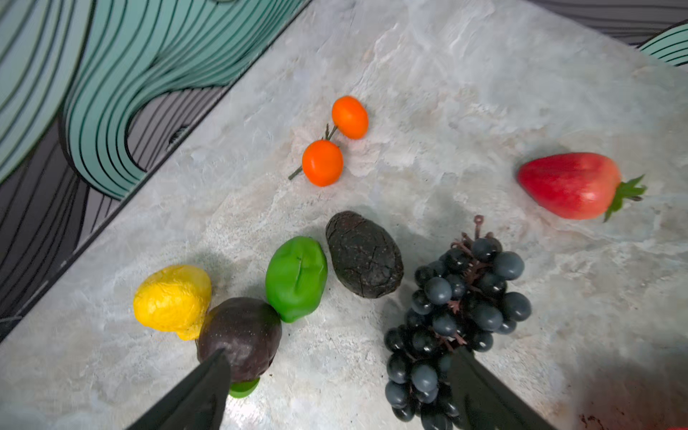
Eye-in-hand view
If this image were projected onto a thin screen and watched from behind the screen, would the crinkly small lemon appear to the right or left of the rough cracked avocado?
(1) left (2) right
-> (2)
Would sliding the crinkly small lemon leftward in the image start closing the horizontal gap to the rough cracked avocado?
(1) no (2) yes
-> (1)
